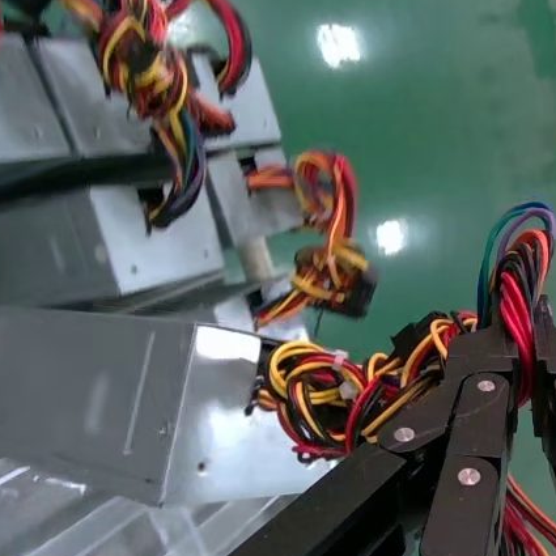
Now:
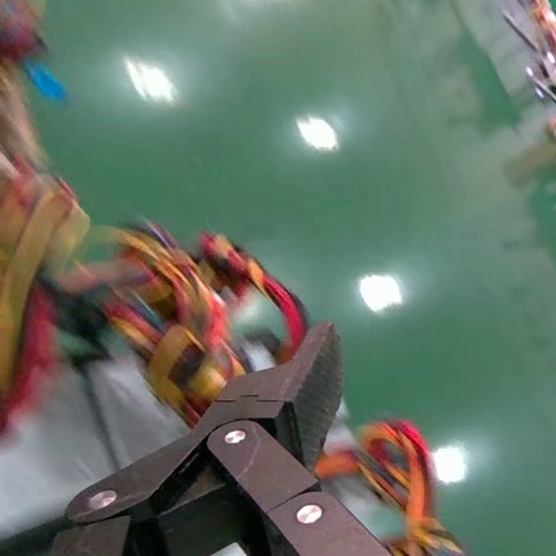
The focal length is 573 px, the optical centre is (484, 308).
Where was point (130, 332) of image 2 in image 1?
[79, 9]
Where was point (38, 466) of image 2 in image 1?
out of view
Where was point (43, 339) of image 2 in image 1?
out of view
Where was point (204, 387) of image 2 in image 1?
[156, 86]
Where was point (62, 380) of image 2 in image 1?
[8, 45]
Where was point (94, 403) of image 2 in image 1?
[43, 77]
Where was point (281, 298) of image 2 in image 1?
[224, 13]
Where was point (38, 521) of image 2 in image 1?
[3, 169]
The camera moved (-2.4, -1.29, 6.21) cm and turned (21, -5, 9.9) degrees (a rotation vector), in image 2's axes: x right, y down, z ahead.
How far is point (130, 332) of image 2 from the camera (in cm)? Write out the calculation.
Match in image 1: (79, 9)
Lens distortion: too large to triangulate
Estimated depth: about 26.9 cm
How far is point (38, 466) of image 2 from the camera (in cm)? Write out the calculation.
Match in image 1: out of view, so can't triangulate
Estimated depth: about 25.8 cm
